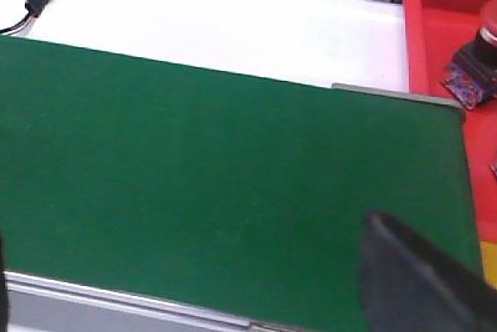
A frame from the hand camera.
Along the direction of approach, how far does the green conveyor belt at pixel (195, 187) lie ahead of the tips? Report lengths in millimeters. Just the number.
184
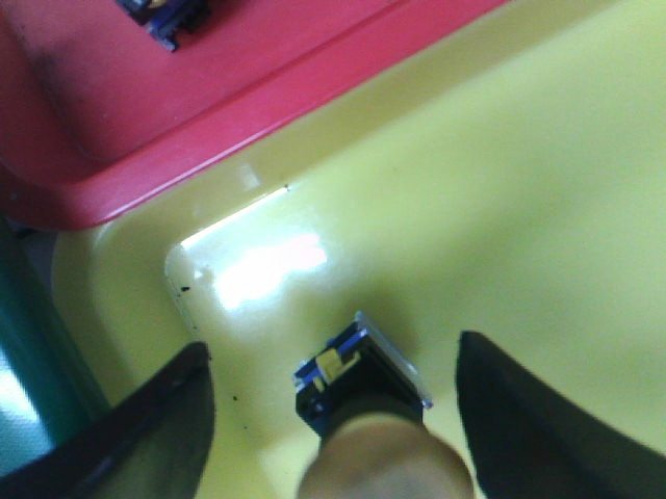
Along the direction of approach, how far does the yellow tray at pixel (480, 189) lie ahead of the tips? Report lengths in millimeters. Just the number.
78
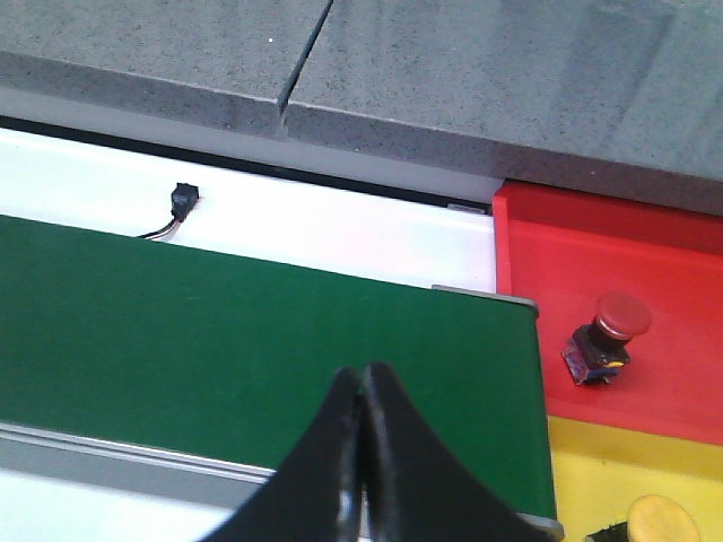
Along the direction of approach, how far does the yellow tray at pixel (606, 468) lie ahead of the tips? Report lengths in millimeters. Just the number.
222
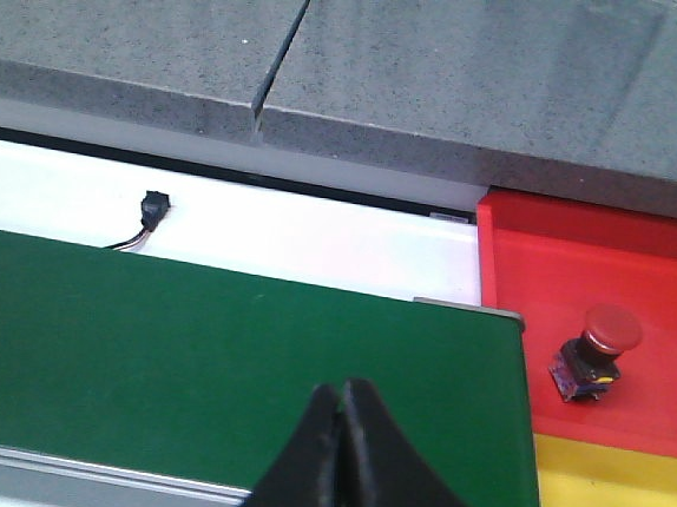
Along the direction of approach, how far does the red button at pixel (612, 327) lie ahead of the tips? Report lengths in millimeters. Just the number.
261
